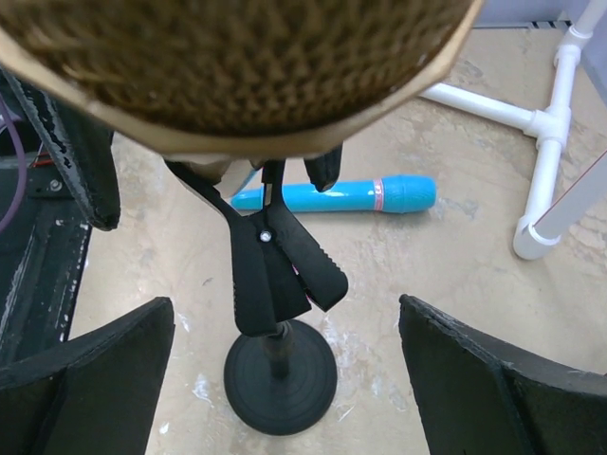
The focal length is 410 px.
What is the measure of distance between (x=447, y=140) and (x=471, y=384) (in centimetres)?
52.0

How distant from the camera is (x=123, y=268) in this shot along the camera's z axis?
1.483 ft

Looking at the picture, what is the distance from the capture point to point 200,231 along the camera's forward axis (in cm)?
47.9

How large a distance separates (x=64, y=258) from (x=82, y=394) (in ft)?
1.43

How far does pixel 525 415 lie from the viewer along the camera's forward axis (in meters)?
0.07

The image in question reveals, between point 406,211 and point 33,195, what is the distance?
0.45 metres

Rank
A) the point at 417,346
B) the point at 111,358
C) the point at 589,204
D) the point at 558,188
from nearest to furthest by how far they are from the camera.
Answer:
the point at 111,358 → the point at 417,346 → the point at 589,204 → the point at 558,188

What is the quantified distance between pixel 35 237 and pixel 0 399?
483 mm

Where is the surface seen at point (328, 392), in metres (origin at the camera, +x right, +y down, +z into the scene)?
(0.023, 0.156, 0.386)

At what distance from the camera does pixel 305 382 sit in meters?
0.39

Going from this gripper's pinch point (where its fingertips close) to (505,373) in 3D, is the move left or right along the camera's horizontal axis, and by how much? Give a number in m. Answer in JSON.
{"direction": "right", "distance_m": 0.045}

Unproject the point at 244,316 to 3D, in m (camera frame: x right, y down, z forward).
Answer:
(-0.019, 0.029, 0.132)

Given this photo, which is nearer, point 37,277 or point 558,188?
point 37,277

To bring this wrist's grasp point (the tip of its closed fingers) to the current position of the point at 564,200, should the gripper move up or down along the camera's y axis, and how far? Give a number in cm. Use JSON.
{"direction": "up", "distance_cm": 5.4}

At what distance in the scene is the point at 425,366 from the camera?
12.1 centimetres

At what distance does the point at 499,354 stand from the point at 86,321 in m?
0.43

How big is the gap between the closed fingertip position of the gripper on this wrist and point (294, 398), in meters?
0.27

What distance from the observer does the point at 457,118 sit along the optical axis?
1.921 ft

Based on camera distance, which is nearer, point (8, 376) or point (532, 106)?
point (8, 376)

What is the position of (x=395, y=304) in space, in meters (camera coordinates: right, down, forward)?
(0.098, 0.083, 0.443)

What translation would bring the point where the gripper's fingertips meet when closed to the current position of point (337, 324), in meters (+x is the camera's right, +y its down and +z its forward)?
(0.041, 0.073, 0.282)

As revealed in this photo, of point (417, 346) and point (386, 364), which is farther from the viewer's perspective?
point (386, 364)

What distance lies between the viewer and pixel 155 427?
37.3 centimetres

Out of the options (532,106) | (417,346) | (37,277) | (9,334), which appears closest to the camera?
(417,346)

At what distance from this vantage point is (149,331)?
0.12 m

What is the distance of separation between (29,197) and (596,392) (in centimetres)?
56.9

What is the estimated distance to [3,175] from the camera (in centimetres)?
49.9
